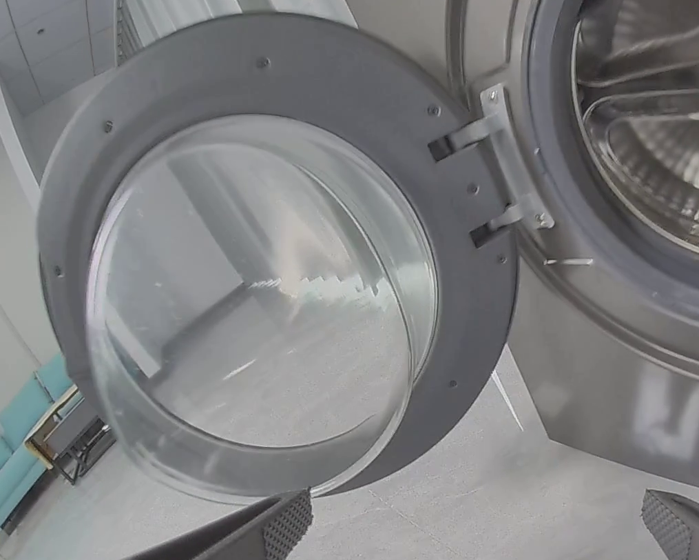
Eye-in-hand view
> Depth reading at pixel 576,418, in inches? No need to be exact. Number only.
15
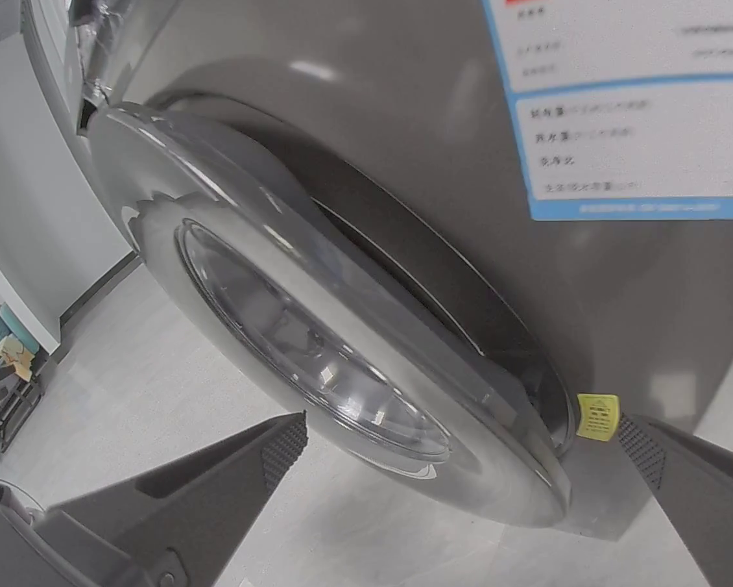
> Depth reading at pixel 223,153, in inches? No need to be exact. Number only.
4
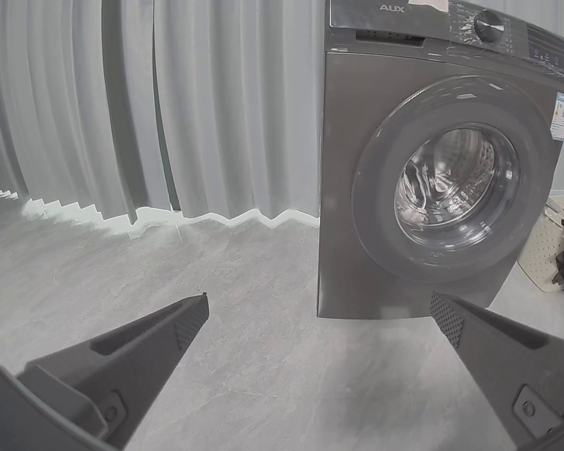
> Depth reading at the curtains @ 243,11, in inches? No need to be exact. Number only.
27
